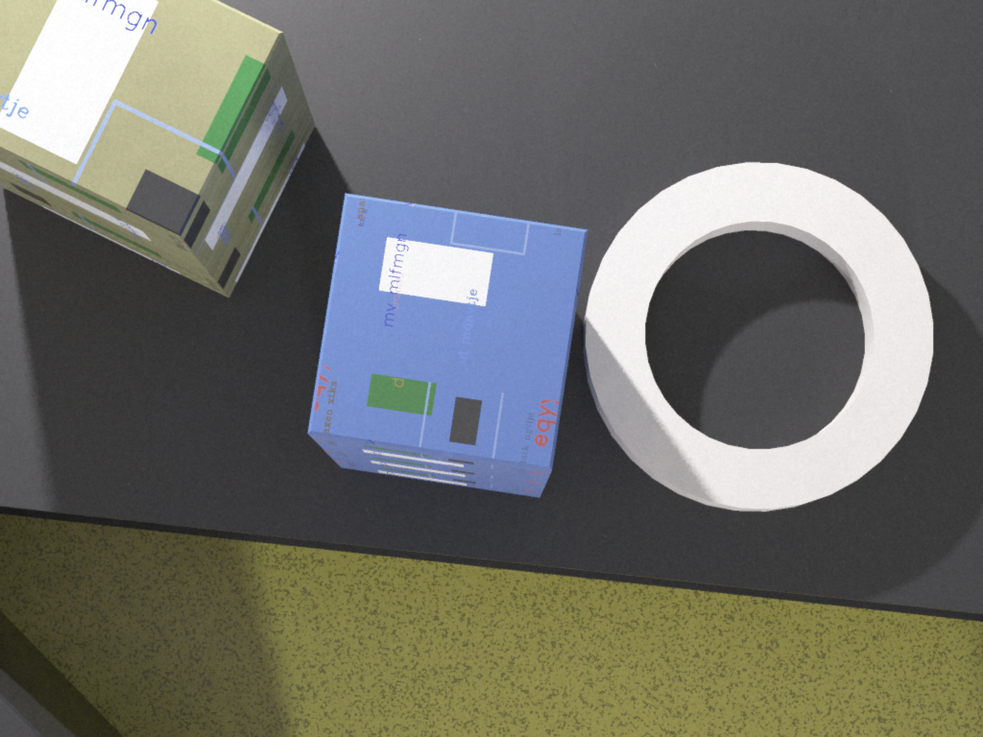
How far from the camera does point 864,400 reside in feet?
3.336

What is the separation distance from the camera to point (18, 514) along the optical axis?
120.3 centimetres

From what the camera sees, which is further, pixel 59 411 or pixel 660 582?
pixel 660 582

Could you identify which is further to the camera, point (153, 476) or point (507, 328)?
point (153, 476)

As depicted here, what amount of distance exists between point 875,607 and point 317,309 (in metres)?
0.285

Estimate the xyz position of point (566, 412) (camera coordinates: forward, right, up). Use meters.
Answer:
(1.040, 0.025, -0.015)

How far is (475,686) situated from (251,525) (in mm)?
201

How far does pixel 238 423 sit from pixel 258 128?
149 mm

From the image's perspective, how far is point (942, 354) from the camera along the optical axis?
1042mm

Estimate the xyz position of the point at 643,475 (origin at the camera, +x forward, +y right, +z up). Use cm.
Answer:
(103.9, 5.1, -3.6)

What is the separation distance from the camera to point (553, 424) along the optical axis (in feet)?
2.768

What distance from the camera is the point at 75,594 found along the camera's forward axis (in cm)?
121.2

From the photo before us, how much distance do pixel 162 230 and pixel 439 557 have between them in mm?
347

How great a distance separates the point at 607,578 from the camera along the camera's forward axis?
47.31 inches

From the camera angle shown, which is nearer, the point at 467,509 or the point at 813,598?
the point at 467,509

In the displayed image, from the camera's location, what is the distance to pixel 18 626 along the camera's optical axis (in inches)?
47.67

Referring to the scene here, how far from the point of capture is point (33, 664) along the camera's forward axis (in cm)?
115.8
